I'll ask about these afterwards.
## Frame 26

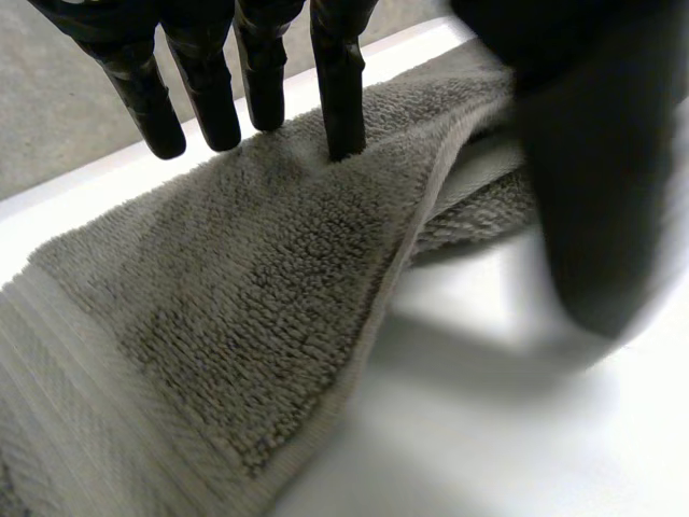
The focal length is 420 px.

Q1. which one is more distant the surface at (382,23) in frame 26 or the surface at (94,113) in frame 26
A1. the surface at (382,23) in frame 26

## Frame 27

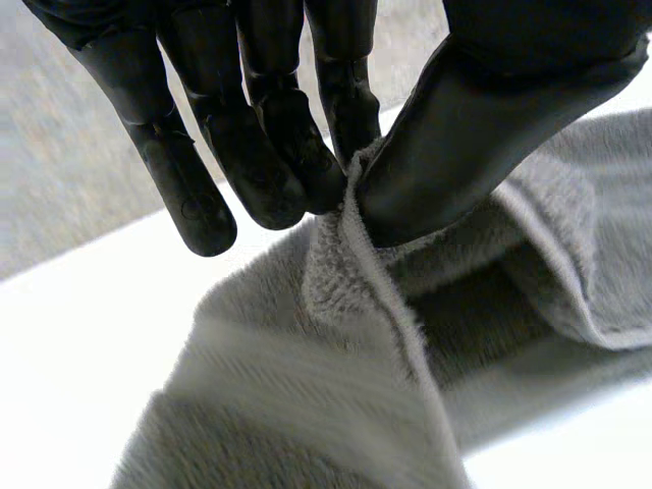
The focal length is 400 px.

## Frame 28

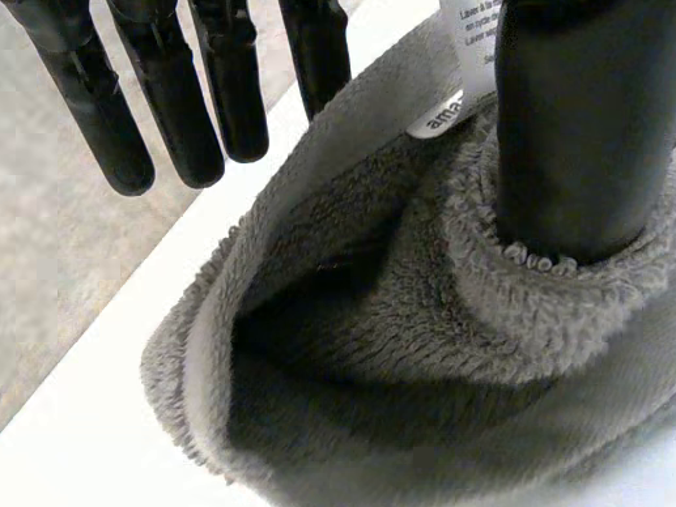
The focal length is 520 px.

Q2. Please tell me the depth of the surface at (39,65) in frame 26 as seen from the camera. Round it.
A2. 53 cm

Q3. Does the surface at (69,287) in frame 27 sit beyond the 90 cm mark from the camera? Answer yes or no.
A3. no

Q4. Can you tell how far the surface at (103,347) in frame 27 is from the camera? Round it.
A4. 40 cm

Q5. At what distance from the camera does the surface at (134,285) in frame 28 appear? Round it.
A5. 59 cm

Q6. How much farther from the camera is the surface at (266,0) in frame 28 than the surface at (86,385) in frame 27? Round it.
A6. 37 cm

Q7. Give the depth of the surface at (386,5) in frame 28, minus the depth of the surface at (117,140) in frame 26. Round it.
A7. 11 cm

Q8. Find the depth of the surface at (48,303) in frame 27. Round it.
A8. 49 cm

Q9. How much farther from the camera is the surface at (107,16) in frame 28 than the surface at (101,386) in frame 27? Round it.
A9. 23 cm

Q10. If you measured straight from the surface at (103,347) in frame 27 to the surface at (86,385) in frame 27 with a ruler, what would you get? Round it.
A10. 4 cm

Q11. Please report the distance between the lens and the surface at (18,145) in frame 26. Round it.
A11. 54 cm

